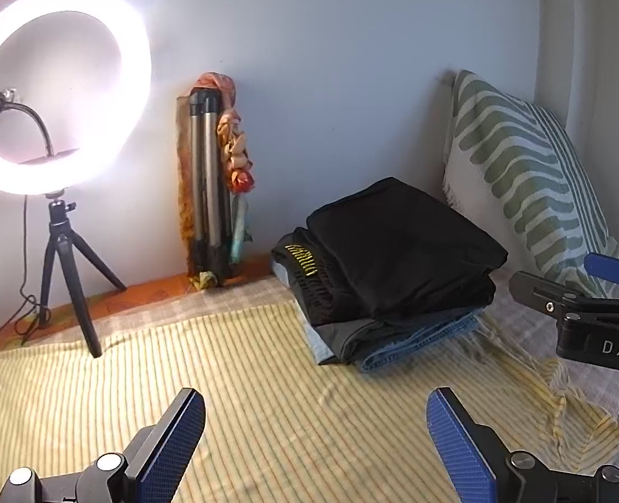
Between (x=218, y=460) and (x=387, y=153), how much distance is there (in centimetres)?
63.1

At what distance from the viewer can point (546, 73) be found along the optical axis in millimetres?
824

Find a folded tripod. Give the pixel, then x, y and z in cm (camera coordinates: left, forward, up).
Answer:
[209,182], at (13.9, 45.7, 9.9)

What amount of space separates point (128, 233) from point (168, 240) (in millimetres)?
67

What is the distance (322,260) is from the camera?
425 millimetres

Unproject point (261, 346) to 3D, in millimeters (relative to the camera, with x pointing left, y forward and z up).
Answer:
(58, 393, -113)

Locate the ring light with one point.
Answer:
(51, 88)

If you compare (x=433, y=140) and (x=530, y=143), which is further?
(x=433, y=140)

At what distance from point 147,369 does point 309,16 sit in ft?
1.864

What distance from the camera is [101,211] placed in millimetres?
439

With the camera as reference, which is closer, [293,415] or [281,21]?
[293,415]

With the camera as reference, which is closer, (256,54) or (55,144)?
(55,144)

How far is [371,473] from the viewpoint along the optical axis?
9.54 inches

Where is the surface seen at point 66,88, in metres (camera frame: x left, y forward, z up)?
(0.316, 0.325, 0.228)

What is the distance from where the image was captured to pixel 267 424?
290mm

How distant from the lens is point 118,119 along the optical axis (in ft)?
1.286

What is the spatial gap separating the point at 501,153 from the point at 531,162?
2.80 inches

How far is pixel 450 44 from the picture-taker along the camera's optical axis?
2.069 ft

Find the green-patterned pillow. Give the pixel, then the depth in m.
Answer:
(517, 171), 0.593 m

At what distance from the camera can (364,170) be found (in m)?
0.675

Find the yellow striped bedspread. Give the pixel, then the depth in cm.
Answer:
(267,431), 28.1 cm
